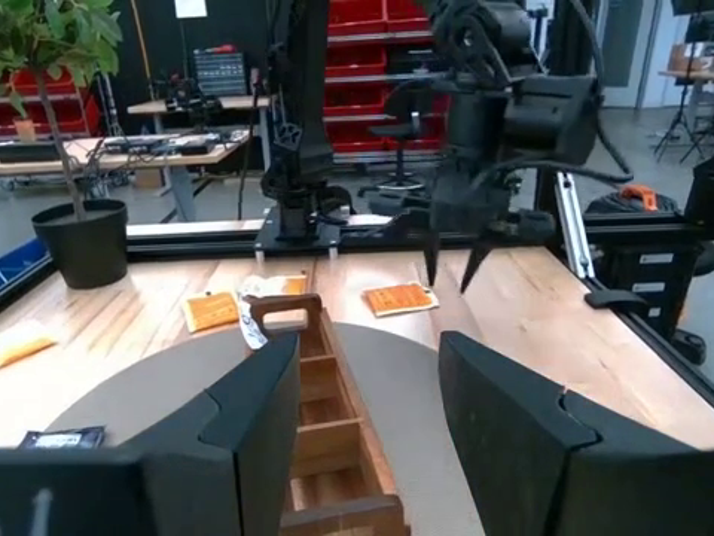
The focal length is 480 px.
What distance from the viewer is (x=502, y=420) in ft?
0.255

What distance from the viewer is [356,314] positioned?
0.545 meters

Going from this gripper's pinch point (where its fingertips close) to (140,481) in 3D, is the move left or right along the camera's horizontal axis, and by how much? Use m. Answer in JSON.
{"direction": "left", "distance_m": 0.019}

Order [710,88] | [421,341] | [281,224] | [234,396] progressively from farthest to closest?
[710,88] > [281,224] > [421,341] > [234,396]

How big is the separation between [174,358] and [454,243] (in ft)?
1.392

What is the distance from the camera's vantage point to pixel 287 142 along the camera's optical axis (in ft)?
2.104

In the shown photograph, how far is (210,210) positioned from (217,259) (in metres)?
2.739

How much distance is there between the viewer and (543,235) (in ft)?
1.557

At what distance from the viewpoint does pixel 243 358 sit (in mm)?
468

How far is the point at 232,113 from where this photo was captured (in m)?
3.378

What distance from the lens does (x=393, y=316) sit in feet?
1.767

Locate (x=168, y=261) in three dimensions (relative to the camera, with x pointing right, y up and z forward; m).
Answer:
(-0.282, 0.010, 0.705)

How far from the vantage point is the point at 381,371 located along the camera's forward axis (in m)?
0.444

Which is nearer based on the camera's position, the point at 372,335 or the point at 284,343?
the point at 284,343

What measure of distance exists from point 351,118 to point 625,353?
3.525 metres

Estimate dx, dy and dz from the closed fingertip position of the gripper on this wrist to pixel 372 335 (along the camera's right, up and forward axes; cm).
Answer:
(1.2, -5.0, 39.1)

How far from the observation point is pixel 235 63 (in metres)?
3.506

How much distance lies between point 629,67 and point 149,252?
5.349 m

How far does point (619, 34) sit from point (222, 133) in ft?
13.932

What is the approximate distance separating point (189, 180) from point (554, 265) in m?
1.954

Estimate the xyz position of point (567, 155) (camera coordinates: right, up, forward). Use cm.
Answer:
(17.6, 9.4, 41.3)

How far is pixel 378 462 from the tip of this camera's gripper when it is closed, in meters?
0.192

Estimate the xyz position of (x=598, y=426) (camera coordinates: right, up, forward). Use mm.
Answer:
(32, -21, 66)

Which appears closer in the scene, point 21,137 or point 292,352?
point 292,352

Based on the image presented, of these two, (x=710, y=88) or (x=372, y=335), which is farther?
(x=710, y=88)

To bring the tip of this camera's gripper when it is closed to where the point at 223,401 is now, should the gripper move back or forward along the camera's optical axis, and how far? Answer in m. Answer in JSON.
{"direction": "back", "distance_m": 0.040}

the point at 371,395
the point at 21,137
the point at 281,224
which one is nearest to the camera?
the point at 371,395
